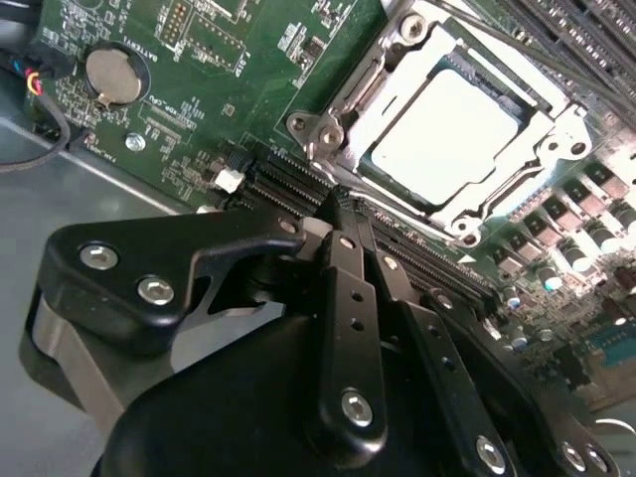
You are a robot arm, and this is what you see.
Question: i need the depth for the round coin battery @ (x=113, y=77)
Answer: 143 mm

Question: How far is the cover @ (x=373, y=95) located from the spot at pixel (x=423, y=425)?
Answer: 108 mm

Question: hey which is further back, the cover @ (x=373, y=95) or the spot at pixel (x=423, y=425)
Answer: the cover @ (x=373, y=95)

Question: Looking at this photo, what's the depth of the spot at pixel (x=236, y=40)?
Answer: 138 mm

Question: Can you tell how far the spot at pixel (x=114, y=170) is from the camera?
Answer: 171 mm

